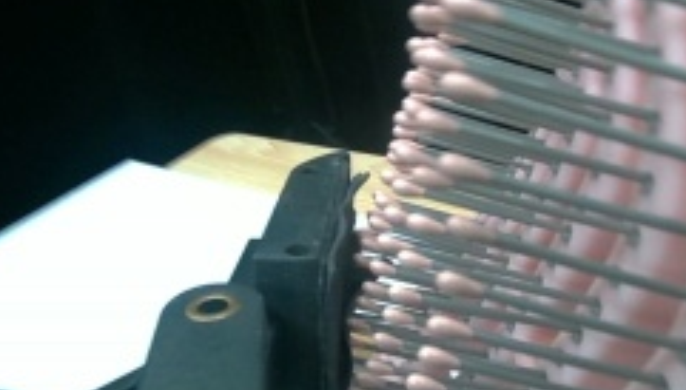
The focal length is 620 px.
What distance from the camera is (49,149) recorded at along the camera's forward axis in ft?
3.820

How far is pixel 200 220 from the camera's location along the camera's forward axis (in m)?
0.440

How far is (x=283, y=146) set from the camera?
55.8 centimetres

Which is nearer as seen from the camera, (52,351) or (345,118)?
(52,351)

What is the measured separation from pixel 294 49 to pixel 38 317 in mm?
1097

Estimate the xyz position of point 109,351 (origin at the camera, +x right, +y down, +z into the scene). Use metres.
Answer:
(-0.121, 0.082, 0.341)

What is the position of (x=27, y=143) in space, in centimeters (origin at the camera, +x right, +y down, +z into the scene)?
(-54.7, -9.1, 112.9)

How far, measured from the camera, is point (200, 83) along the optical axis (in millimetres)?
1378

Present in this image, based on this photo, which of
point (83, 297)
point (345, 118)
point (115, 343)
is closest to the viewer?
point (115, 343)

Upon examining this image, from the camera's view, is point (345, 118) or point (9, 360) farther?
point (345, 118)

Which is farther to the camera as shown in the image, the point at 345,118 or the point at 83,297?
the point at 345,118

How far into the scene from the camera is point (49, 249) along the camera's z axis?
1.476 feet

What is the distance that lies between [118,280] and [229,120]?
1080 millimetres

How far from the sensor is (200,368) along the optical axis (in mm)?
64

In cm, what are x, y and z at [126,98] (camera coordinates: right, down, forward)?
(-42.7, -19.5, 126.8)

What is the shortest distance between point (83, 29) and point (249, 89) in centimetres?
39.6

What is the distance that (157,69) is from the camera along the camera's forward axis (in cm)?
130.8

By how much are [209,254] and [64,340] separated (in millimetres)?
91

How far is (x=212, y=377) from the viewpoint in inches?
2.47

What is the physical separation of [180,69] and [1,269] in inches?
37.81

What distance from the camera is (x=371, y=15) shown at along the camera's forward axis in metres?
1.507

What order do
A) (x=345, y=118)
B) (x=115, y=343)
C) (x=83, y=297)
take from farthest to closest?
(x=345, y=118) > (x=83, y=297) > (x=115, y=343)

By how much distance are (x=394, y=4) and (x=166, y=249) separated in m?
1.179
